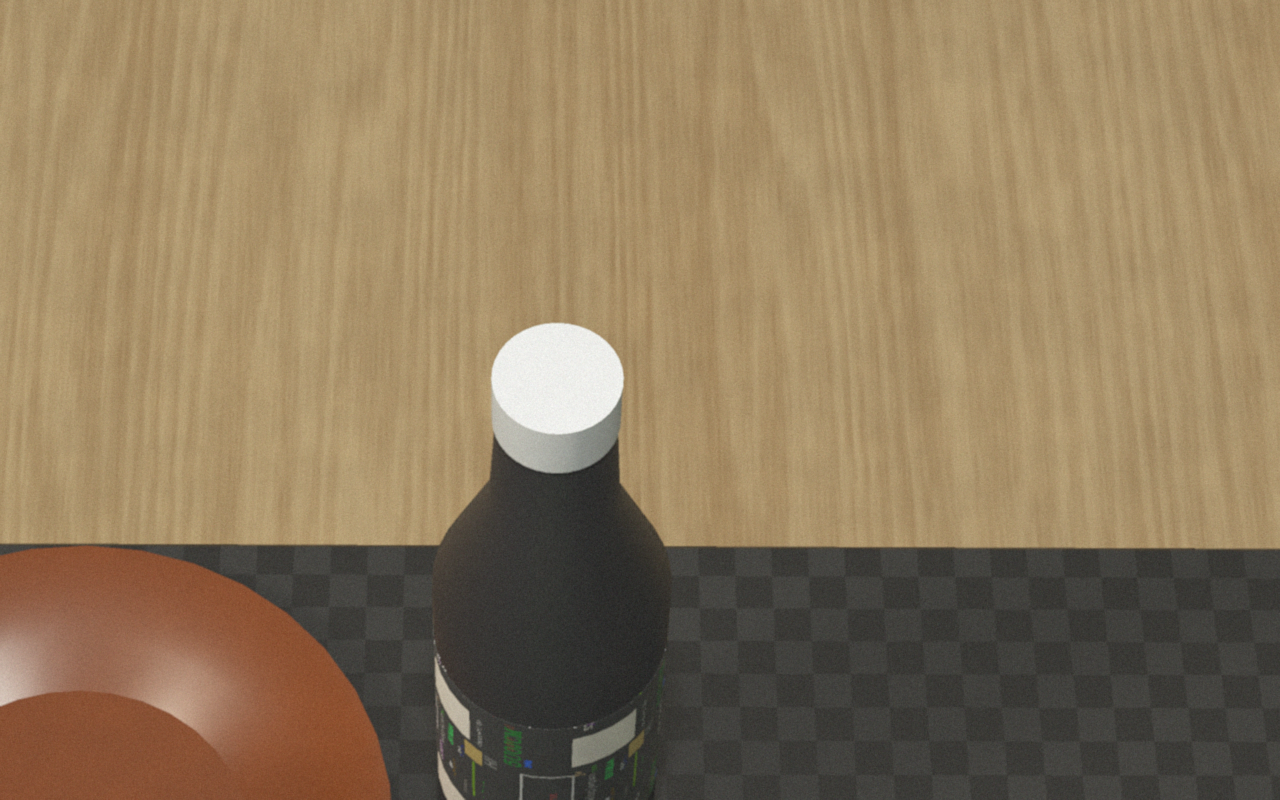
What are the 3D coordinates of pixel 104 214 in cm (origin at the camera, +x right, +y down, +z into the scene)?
(-33.1, -11.5, 218.8)

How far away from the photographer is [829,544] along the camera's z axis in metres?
2.078

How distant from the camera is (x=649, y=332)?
2155 mm

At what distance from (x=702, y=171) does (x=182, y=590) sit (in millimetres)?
1233

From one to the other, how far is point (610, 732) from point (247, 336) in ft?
4.177

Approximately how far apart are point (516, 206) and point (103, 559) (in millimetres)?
1197

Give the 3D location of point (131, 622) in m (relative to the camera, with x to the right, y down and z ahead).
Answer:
(-0.146, 0.064, 1.015)

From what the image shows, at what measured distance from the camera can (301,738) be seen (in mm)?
997

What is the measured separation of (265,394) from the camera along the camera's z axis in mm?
2121

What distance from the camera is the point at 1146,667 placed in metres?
1.033

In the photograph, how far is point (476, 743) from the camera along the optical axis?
907mm

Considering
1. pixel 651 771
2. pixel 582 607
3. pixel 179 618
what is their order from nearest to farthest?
1. pixel 582 607
2. pixel 651 771
3. pixel 179 618

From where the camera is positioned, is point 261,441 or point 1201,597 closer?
point 1201,597

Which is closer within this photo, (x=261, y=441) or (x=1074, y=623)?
(x=1074, y=623)

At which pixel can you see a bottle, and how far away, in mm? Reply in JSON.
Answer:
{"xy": [551, 594], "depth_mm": 849}

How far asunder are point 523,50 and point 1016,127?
319mm

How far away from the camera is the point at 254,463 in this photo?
6.873 feet

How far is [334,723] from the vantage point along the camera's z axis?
0.996 metres
